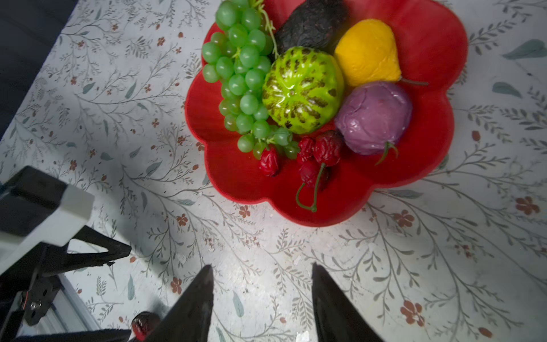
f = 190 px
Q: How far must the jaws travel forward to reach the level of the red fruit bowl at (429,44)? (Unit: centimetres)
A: Close to 12.9 centimetres.
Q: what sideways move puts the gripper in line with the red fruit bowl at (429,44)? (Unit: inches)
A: 5.7 inches to the right.
